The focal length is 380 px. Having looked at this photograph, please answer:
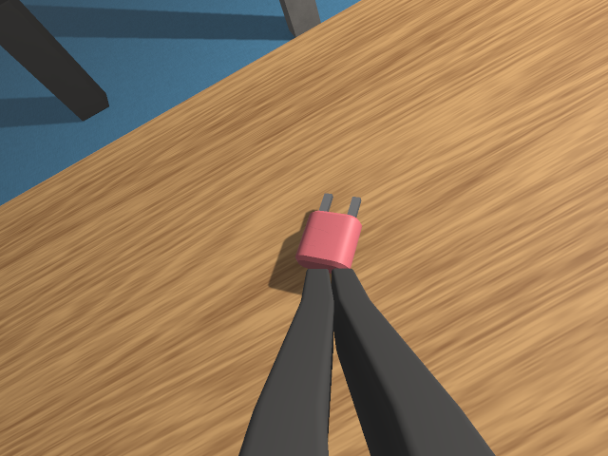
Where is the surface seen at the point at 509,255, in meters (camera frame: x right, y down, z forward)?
(0.132, 0.017, 0.243)

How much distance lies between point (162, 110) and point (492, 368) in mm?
1646

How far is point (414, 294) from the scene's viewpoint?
0.813 ft

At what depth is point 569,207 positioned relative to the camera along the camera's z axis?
247mm

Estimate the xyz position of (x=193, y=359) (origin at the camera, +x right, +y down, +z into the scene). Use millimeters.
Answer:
(-78, 93, 268)

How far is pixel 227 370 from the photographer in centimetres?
25.8

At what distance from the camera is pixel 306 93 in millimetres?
364

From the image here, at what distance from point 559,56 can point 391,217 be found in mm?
192

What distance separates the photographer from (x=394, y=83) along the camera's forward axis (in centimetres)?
33.9

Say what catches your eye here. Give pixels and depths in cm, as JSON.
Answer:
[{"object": "plug", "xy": [330, 237], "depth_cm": 26.0}]

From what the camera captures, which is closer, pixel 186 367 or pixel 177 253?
pixel 186 367

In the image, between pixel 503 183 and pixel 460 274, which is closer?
pixel 460 274

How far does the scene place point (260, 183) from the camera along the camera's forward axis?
12.87 inches

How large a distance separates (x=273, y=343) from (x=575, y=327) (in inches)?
7.13

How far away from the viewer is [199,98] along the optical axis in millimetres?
405

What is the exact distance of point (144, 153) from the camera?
0.39 m

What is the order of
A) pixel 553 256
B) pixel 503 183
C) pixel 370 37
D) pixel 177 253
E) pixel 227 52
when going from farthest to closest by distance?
pixel 227 52 > pixel 370 37 > pixel 177 253 > pixel 503 183 > pixel 553 256

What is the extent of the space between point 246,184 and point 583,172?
9.82 inches
